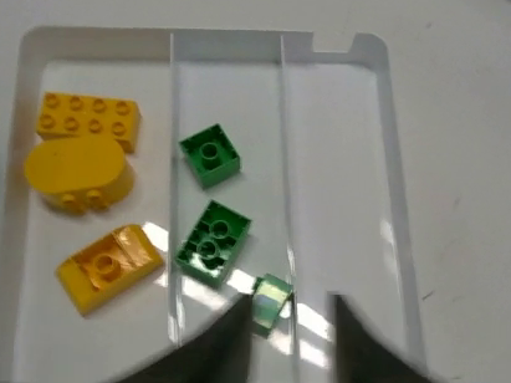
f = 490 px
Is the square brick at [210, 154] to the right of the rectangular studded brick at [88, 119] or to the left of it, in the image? Right
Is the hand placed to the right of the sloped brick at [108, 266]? Yes
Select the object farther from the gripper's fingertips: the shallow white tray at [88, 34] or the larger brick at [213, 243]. The shallow white tray
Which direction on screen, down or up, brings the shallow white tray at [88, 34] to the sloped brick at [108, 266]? Down
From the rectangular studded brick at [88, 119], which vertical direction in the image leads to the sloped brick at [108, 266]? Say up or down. Down
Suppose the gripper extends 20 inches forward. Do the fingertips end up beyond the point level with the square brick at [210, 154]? Yes
